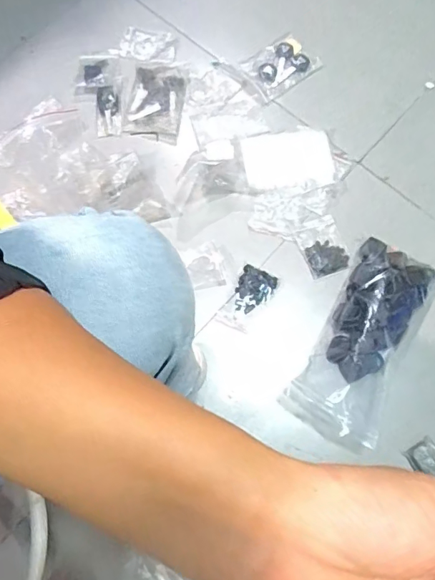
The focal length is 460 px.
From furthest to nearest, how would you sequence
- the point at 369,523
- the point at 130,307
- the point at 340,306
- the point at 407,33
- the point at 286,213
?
the point at 407,33 → the point at 286,213 → the point at 340,306 → the point at 130,307 → the point at 369,523

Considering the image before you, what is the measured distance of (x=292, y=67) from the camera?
799 millimetres

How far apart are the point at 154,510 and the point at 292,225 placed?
60.2 cm

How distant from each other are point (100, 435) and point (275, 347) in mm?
527

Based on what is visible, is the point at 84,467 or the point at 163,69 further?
the point at 163,69

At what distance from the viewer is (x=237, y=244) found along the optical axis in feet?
2.313

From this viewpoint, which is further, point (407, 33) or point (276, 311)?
point (407, 33)

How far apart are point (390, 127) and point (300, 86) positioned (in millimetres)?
170

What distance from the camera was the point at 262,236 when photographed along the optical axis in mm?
709

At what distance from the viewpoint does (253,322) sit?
68.1 cm

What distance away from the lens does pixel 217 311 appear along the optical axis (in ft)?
2.231

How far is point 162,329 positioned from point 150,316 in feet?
0.034

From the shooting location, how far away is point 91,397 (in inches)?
6.53

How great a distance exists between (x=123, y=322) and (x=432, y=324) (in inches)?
22.59

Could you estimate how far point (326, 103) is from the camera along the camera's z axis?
0.791 m

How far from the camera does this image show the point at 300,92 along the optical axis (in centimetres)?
79.7

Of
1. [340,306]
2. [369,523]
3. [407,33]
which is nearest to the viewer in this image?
[369,523]

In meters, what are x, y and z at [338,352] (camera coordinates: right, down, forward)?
(0.165, 0.085, 0.620)

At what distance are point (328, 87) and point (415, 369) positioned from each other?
0.496 metres

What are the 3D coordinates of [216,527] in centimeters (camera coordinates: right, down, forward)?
(0.0, 7.8, 15.0)

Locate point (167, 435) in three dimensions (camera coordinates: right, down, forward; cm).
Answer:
(-1.8, 5.2, 16.2)

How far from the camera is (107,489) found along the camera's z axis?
0.521 ft
